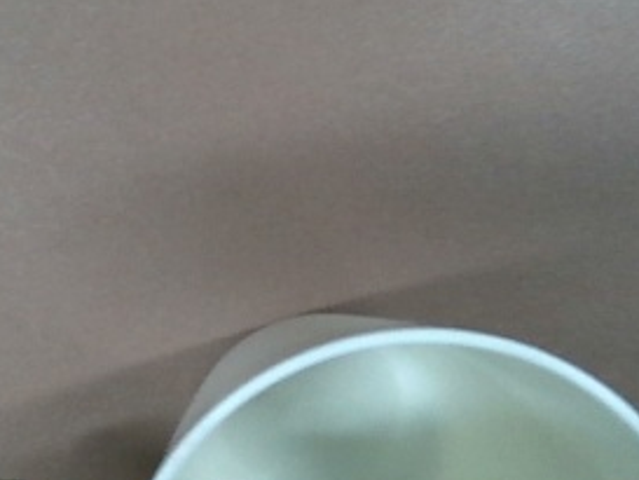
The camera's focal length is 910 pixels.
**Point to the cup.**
[469, 474]

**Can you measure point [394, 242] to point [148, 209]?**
Around 5.3 cm, point to point.

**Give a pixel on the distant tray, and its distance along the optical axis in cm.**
No distant tray in view, so I can't say.

